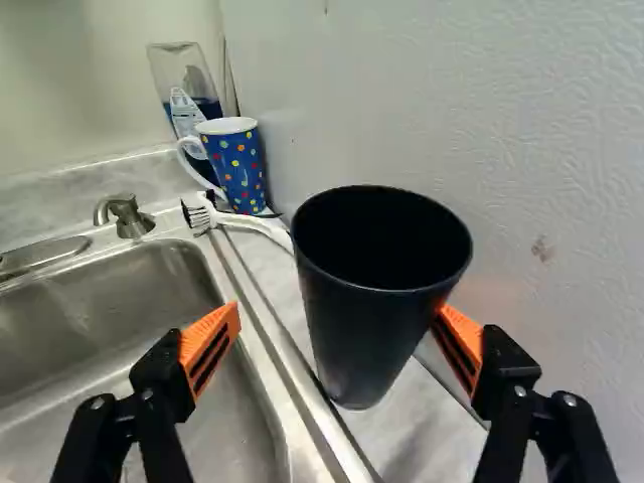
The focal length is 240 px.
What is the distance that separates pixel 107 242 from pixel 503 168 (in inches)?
19.95

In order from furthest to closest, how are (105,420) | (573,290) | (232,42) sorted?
1. (232,42)
2. (573,290)
3. (105,420)

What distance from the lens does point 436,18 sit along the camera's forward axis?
0.123 m

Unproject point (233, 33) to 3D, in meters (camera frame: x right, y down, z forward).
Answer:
(-0.138, -0.308, 0.333)

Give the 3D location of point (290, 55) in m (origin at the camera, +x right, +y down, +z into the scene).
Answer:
(-0.042, -0.197, 0.240)

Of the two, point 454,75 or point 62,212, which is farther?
point 62,212

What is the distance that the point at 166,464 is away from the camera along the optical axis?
0.079 meters

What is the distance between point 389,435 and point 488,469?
136 mm

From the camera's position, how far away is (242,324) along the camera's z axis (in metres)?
0.266

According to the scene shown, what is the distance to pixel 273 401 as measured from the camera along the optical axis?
0.687ft

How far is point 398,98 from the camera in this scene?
157 mm

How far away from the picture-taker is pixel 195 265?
377mm

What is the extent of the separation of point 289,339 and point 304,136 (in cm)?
22.6

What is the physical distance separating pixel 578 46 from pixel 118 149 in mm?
573

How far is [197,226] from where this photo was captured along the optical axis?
0.372 meters

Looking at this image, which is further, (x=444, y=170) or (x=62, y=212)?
(x=62, y=212)

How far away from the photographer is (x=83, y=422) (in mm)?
91

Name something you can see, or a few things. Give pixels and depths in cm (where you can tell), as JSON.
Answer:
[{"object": "soap bottle", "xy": [186, 91], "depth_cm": 36.8}, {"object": "blue dotted mug", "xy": [235, 166], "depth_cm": 36.1}, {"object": "white brush", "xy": [242, 219], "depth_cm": 37.4}, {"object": "black cup", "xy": [366, 332]}, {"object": "wall panel", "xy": [542, 181], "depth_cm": 11.1}]
